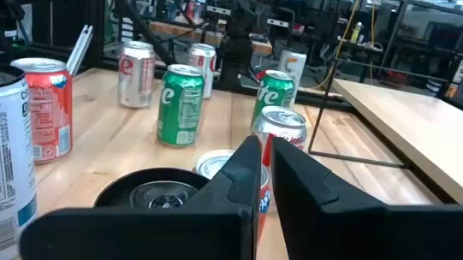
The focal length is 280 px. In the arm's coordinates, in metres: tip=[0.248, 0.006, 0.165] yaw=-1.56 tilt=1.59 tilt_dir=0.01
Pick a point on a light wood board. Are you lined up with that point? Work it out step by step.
Light wood board: pixel (462, 151)
Going straight down, the gripper lands: below the picture
Error right in the picture ≈ 0.209 m
Error up in the picture ≈ 0.139 m
Picture right, in the arm's axes = (cos(yaw), sin(yaw)) = (cos(-1.56), sin(-1.56)) = (0.011, -1.000)
Picture up, in the arm's axes = (-sin(yaw), cos(yaw)) = (1.000, 0.011)
Move = error right × picture right + error up × picture up = 0.209 × (0.011, -1.000) + 0.139 × (1.000, 0.011) = (0.141, -0.207) m
Goal = tip + move = (0.248, 0.006) + (0.141, -0.207) = (0.389, -0.201) m
Length of the move = √(0.141² + (-0.207)²) = 0.250 m
Lined up (within 0.02 m)? 0.250 ≥ 0.02, so no
